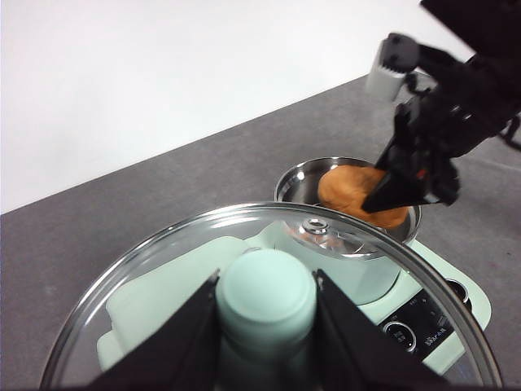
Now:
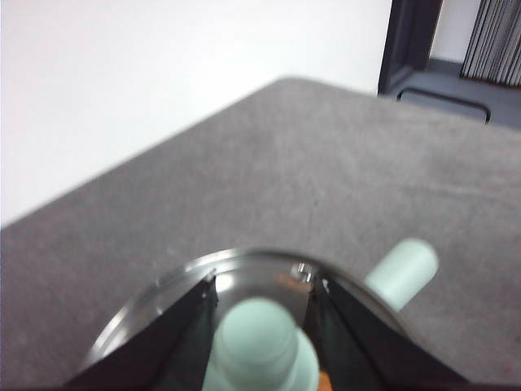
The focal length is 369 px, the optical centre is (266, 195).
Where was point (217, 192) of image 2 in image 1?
[326, 141]
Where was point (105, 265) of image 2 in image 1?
[256, 170]
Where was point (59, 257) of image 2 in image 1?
[230, 162]
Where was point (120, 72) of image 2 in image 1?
[277, 52]
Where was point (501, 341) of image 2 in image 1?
[495, 253]
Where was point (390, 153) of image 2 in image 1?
hidden
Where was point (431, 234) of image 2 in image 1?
[472, 190]
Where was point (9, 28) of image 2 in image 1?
[226, 21]
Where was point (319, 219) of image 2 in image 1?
hidden
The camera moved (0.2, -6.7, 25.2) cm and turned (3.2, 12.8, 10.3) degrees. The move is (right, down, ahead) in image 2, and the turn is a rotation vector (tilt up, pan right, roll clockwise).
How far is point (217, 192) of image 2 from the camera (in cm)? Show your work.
In image 1: (326, 141)
Lens distortion: small
With the camera's turn undone = (326, 141) rotated by (-3.2, -12.8, -10.3) degrees = (235, 160)
Disparity in y = 160 - 192 = -32 px
Pixels from centre = 160 - 195 = -35 px
Depth = (focal length × move down - pixels from centre × move ahead) / disparity = (369 × (-6.7) - (-35) × 25.2) / (-32) = (-2472.3 - (-882)) / (-32) = -1590.3 / (-32) = 49.7 cm
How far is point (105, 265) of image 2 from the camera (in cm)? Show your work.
In image 1: (256, 170)
Lens distortion: small
With the camera's turn undone = (256, 170) rotated by (-3.2, -12.8, -10.3) degrees = (169, 200)
Disparity in y = 200 - 265 = -65 px
Pixels from centre = 200 - 195 = 5 px
Depth = (focal length × move down - pixels from centre × move ahead) / disparity = (369 × (-6.7) - 5 × 25.2) / (-65) = (-2472.3 - 126) / (-65) = -2598.3 / (-65) = 40.0 cm
